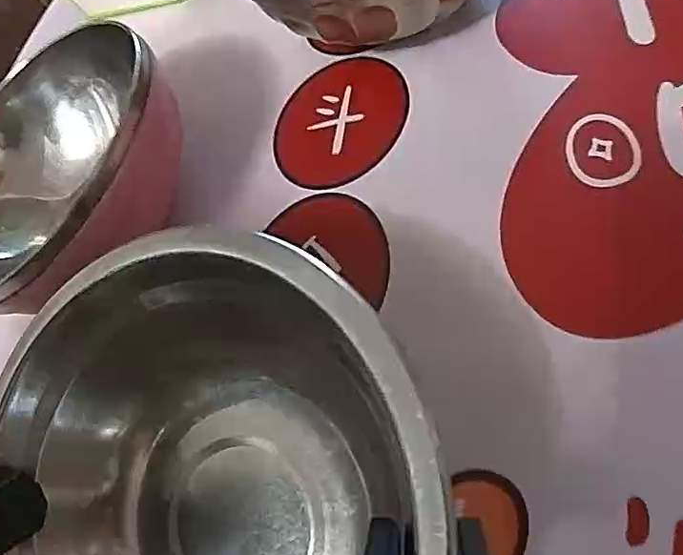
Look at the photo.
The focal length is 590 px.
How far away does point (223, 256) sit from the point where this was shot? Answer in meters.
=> 0.143 meters
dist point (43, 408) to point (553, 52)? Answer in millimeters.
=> 215 millimeters
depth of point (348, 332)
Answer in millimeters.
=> 119 millimeters
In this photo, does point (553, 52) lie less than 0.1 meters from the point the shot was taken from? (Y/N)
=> N
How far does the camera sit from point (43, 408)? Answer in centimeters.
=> 16.4 centimeters
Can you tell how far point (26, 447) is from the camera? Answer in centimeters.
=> 16.1 centimeters
